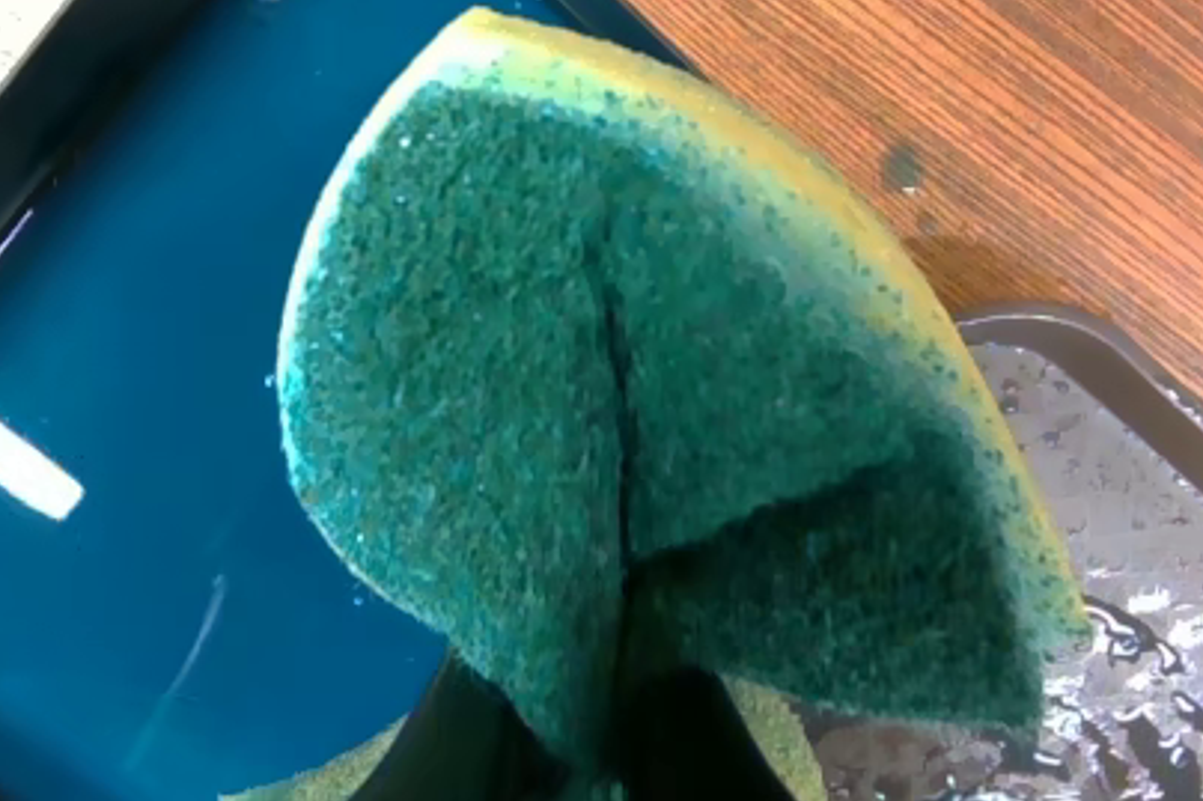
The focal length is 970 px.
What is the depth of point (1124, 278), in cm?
24.9
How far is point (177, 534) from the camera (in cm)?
24.9
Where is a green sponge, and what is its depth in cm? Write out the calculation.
Location: (656, 460)
Opposite edges: (349, 151), (981, 723)
Span in pixels = sqrt((981 - 349)^2 + (723 - 151)^2) = 852 px
Actual span: about 6.7 cm
Distance from the camera = focal length * actual span / span in pixels = 970 * 6.7 / 852 = 7.6 cm
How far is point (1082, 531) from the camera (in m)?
0.261
